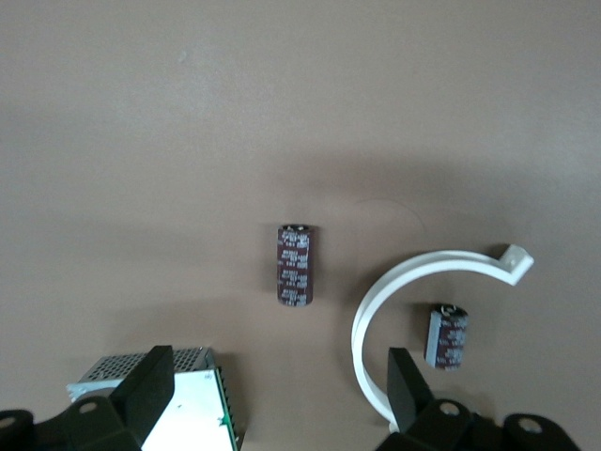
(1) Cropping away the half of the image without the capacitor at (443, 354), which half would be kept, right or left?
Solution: right
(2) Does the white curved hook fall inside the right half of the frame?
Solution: yes
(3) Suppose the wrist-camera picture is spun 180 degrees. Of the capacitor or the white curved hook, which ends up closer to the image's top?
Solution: the capacitor
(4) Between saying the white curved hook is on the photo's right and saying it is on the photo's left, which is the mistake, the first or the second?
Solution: the second
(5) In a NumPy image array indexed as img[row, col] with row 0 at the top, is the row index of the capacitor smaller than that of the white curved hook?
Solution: no
